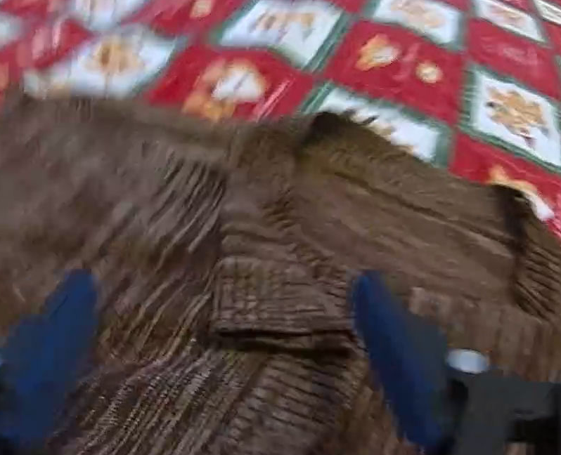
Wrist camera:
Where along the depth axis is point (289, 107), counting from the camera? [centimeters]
Its depth is about 24.3 cm.
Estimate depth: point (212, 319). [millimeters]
It's 156 mm away.
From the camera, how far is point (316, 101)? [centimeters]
Its depth is about 25.0 cm.
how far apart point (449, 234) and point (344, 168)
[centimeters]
6.0 cm or so.
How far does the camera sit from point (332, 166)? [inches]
I'd estimate 8.2 in.
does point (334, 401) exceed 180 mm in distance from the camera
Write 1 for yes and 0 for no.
0
